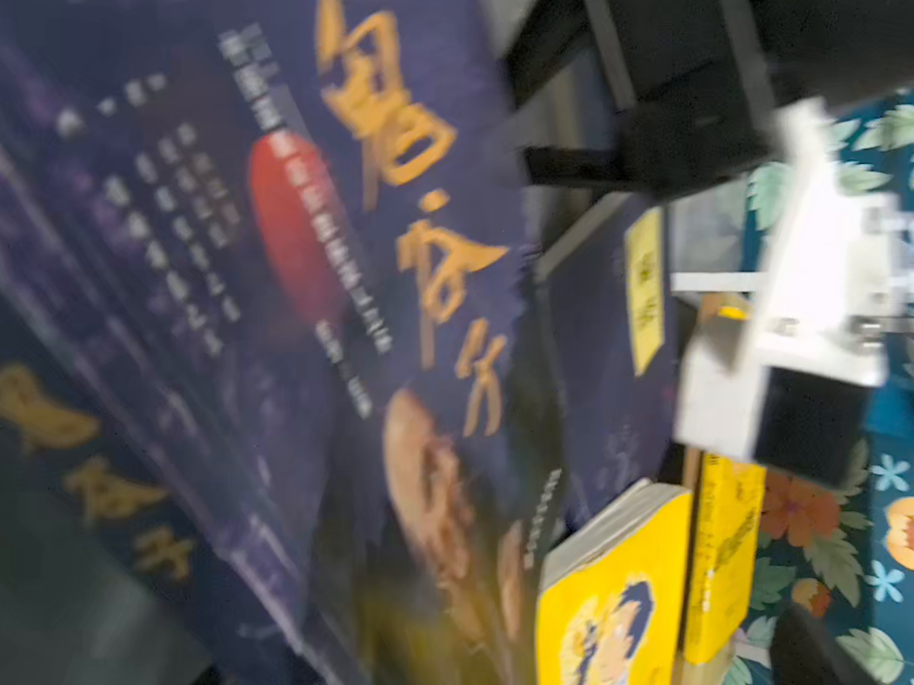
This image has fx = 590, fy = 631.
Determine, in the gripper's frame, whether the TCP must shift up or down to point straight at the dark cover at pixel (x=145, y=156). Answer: It's up in the gripper's frame.
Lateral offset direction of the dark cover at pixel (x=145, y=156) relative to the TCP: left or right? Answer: It's left for the dark cover at pixel (x=145, y=156).
